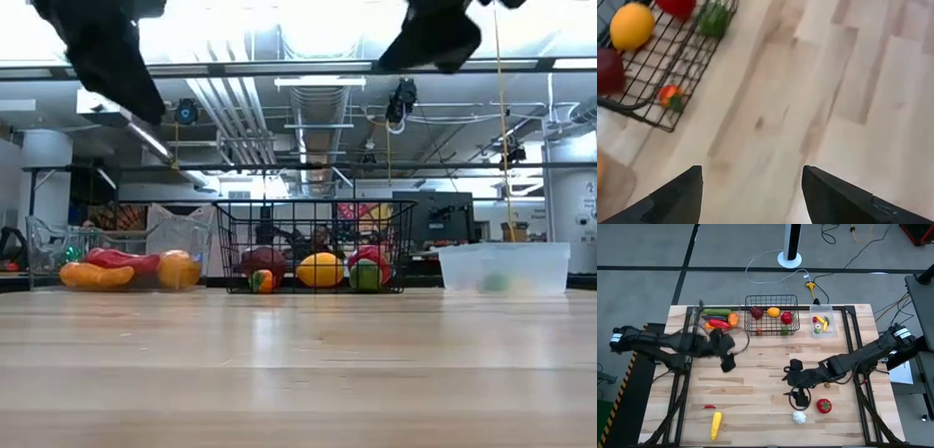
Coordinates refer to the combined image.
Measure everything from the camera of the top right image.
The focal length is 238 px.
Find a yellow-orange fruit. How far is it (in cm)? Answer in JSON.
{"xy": [632, 23], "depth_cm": 35.4}
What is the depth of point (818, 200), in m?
0.09
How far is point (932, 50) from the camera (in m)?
0.33
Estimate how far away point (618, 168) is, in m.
0.32
